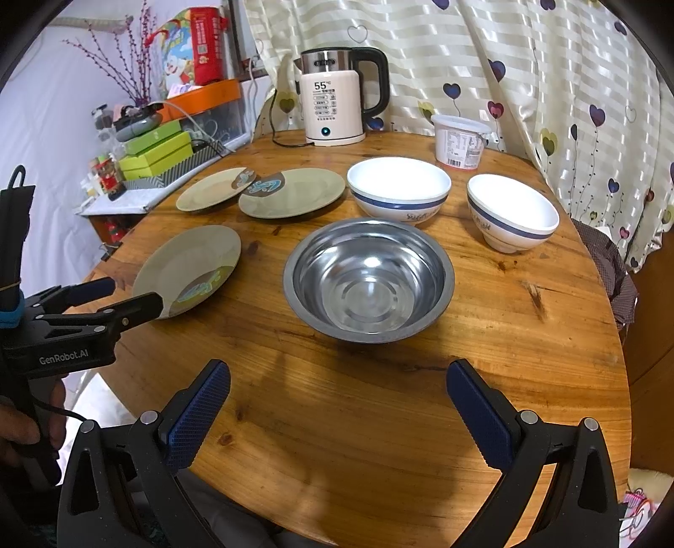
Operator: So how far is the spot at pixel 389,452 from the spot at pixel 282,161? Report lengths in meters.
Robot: That's roughly 0.510 meters.
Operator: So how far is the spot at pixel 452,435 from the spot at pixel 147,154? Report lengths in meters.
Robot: That's roughly 0.761 meters.
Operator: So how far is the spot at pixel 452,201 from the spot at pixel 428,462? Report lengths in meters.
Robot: That's roughly 0.322 meters.
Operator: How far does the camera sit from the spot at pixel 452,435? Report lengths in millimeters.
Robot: Close to 137 millimeters.
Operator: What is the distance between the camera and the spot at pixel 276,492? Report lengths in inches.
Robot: Roughly 4.8 inches.
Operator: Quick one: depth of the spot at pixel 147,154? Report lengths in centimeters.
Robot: I'd say 45.4 centimeters.
